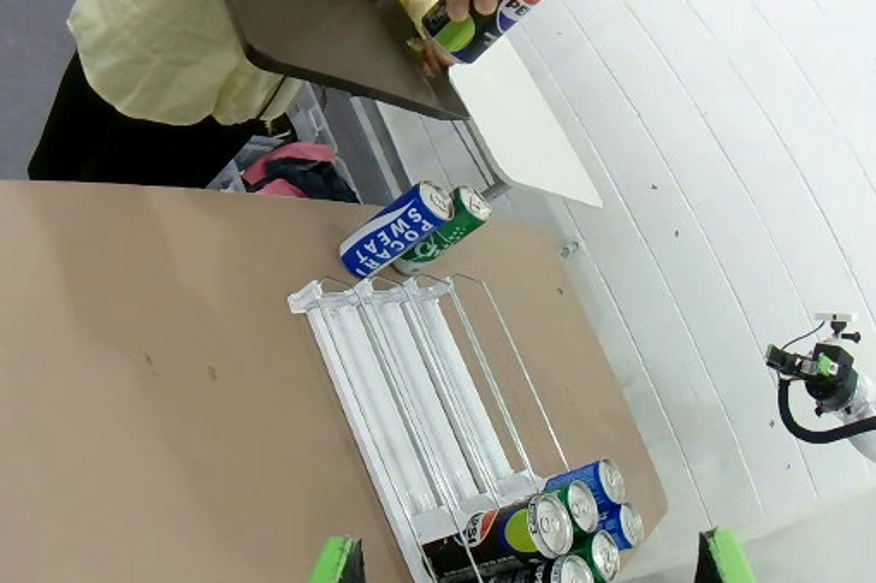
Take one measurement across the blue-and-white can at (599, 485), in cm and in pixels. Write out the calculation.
Real span ≈ 6.5 cm
Edges: (568, 471), (623, 496)
Apparent span = √((623 − 568)² + (496 − 471)²) = 60 px
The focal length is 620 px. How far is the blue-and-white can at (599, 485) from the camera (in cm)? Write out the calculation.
Distance = focal length × real span ÷ apparent span = 620 × 6.5 ÷ 60 = 67.2 cm
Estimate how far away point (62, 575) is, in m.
0.339
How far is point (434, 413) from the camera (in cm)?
68.1
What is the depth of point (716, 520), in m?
1.868
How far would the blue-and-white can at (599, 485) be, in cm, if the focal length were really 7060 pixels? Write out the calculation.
Distance = focal length × real span ÷ apparent span = 7060 × 6.5 ÷ 60 = 764.8 cm
